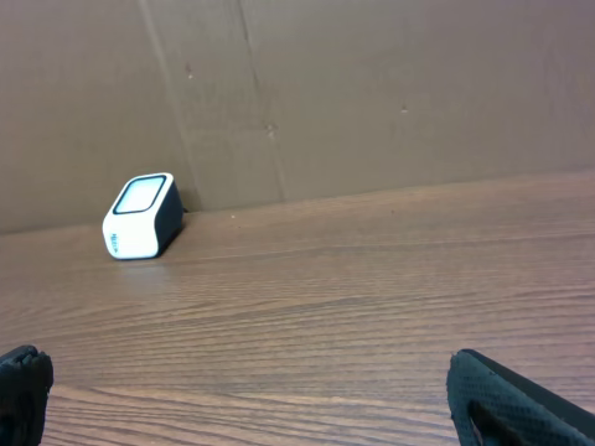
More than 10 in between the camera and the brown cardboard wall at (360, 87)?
Yes.

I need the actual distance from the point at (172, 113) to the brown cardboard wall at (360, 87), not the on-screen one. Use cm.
28.9

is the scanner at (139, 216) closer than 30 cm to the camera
No.

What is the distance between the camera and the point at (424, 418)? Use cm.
28.1

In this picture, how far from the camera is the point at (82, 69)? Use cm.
61.3

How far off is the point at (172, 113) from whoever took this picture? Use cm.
62.1

